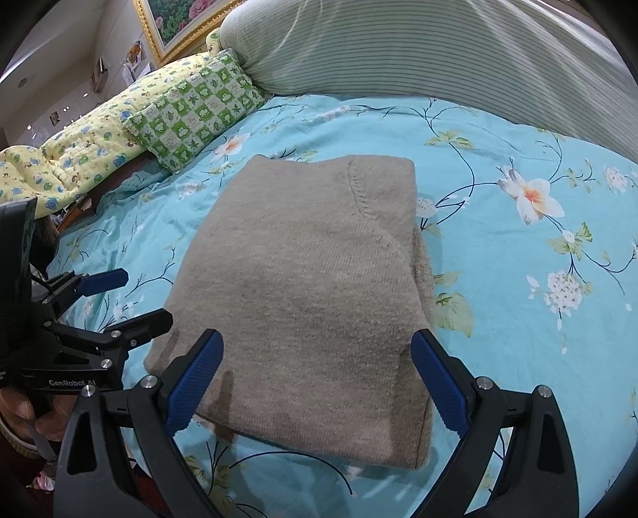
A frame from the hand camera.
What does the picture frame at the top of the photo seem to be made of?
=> Gold-coloured wood or moulded material
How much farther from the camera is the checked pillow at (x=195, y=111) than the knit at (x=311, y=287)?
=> Approximately 29.2 cm
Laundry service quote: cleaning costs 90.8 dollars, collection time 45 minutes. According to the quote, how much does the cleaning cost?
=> The cleaning costs 90.8 dollars.
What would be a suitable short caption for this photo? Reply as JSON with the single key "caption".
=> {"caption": "A folded garment on a blue floral bedspread, with gripper jaws in front"}
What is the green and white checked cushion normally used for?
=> It is normally used for resting or supporting the head or back.
